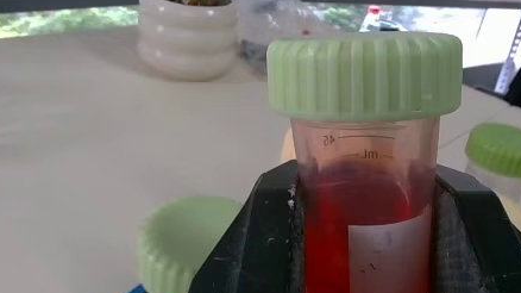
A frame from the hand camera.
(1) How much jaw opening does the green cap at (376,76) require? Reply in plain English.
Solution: I'd put it at 1.3 centimeters.
